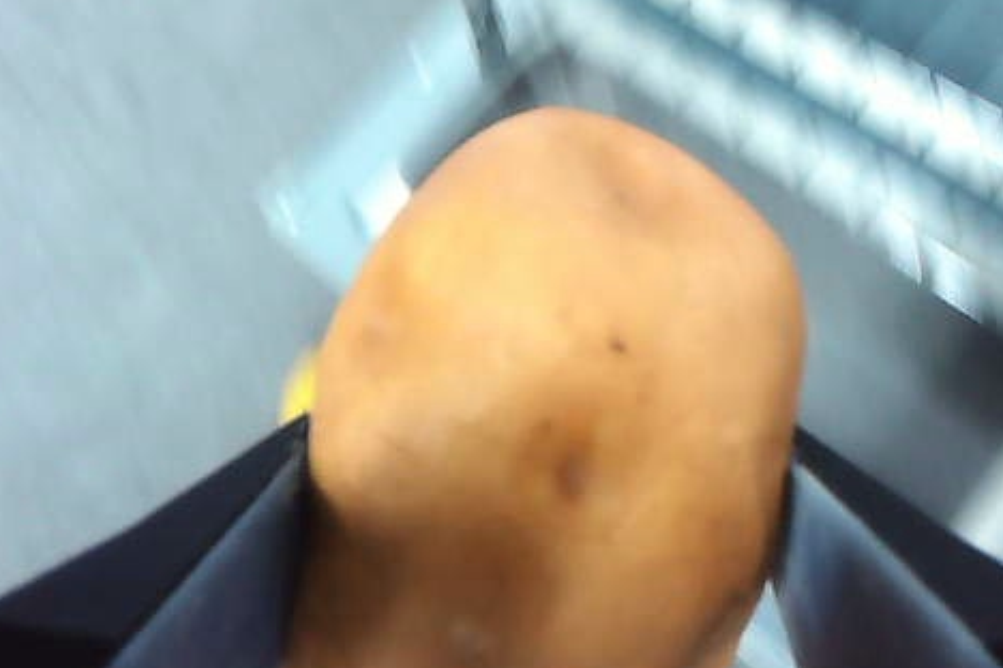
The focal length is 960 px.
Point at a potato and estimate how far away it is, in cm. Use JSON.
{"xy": [560, 356], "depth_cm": 9.2}
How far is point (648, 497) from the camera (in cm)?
9.2
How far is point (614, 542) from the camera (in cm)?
9.0
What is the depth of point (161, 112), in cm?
45.1
